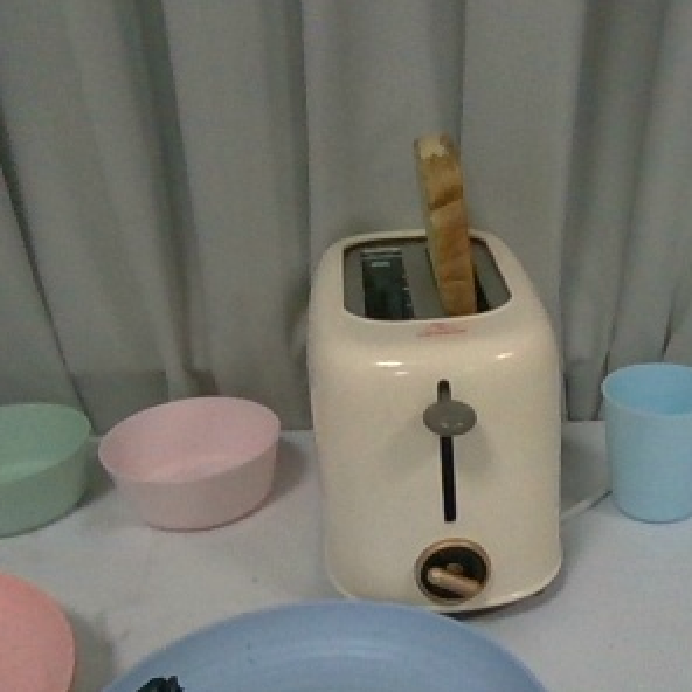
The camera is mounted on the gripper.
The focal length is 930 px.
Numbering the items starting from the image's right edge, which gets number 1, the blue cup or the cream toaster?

the blue cup

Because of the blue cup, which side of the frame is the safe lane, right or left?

left

